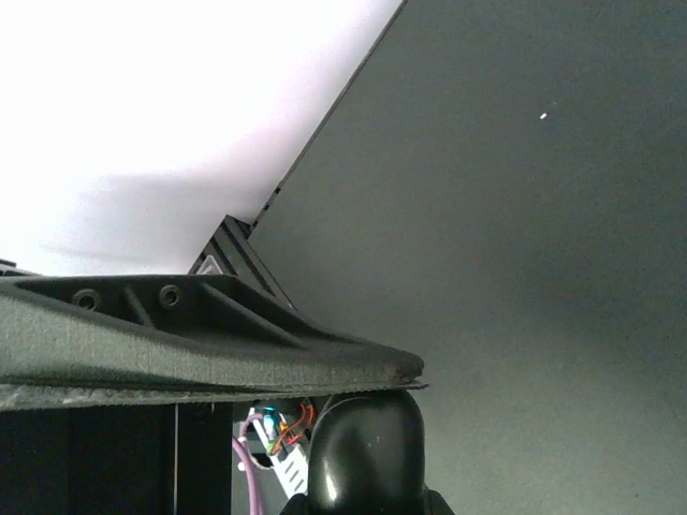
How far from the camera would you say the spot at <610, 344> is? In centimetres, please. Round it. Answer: It's 32 cm away.
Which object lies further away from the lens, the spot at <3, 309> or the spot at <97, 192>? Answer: The spot at <97, 192>.
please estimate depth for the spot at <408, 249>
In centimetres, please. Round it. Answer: Roughly 46 cm from the viewpoint.
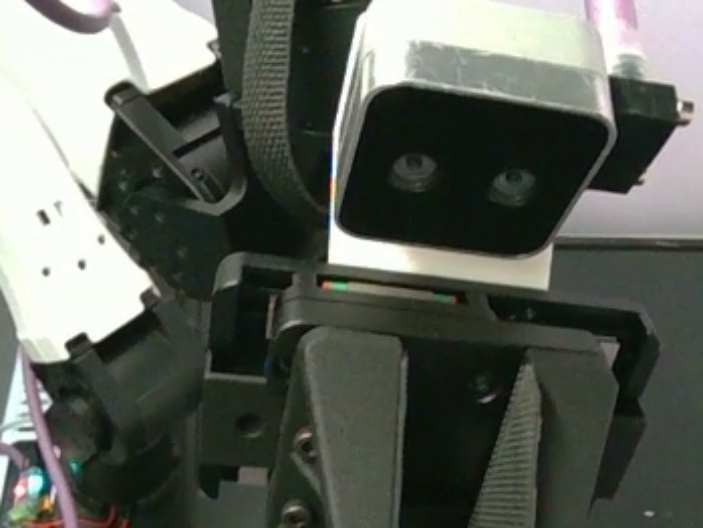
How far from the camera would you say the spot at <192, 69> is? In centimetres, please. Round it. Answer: It's 31 cm away.
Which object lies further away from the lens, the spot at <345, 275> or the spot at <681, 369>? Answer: The spot at <681, 369>.
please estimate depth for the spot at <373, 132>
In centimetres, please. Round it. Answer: Roughly 14 cm from the viewpoint.
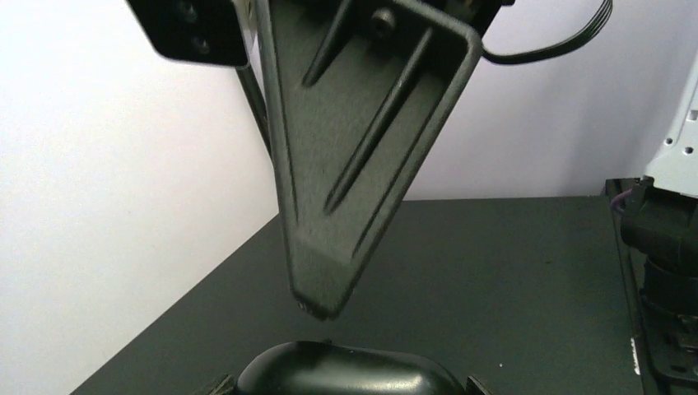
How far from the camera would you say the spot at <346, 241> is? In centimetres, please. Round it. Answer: It's 9 cm away.
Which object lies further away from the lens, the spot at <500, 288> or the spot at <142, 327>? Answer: The spot at <142, 327>.
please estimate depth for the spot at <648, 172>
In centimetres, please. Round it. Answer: Roughly 33 cm from the viewpoint.
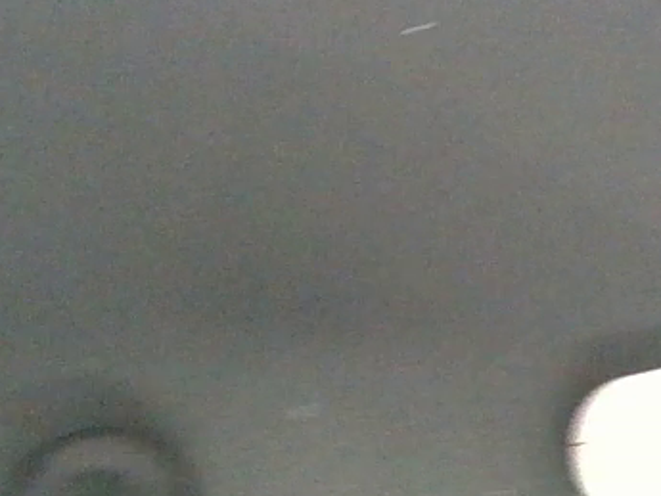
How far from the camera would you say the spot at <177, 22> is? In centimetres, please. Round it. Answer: It's 23 cm away.
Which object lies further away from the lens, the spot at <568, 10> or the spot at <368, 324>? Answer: The spot at <568, 10>.
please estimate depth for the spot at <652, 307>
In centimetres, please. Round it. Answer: Roughly 23 cm from the viewpoint.
